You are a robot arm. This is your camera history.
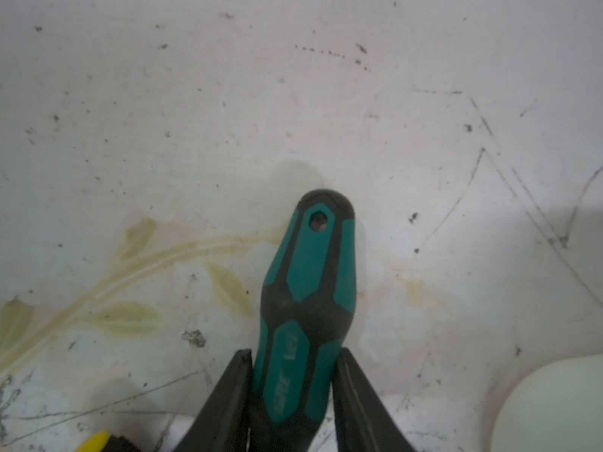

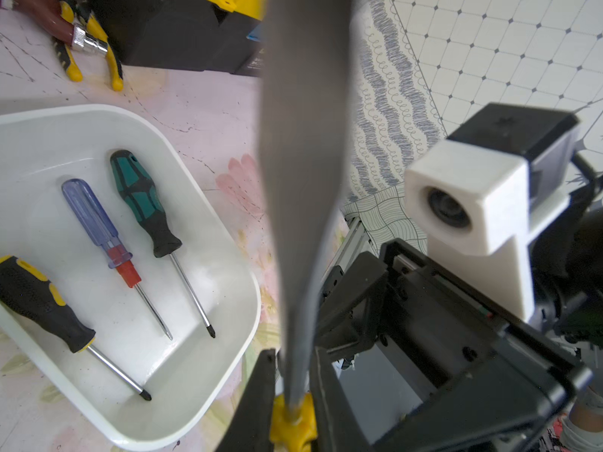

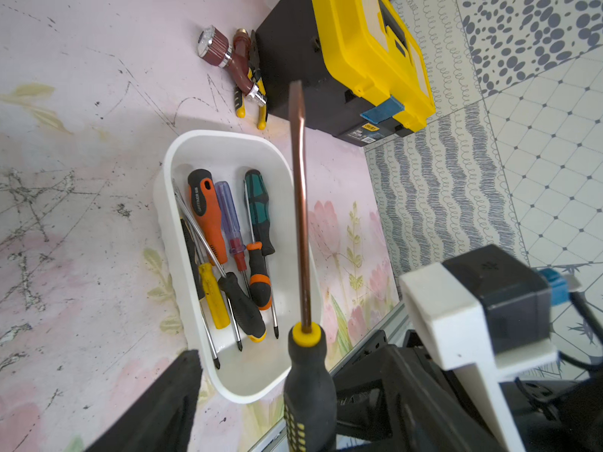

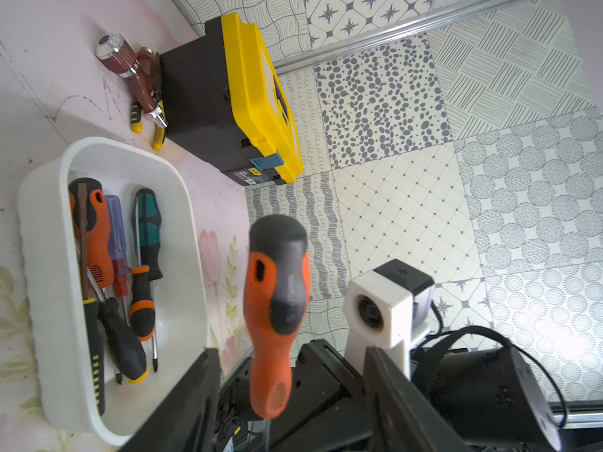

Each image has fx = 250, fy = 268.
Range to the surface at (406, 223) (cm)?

74.1cm

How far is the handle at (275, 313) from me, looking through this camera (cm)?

9.1cm

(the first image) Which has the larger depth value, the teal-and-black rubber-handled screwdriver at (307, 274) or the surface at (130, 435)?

the surface at (130, 435)

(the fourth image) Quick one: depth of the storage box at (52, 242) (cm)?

18.2cm

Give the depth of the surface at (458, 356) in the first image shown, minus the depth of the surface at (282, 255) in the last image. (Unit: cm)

2.9cm

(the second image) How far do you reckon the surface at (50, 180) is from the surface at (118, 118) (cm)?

7.8cm

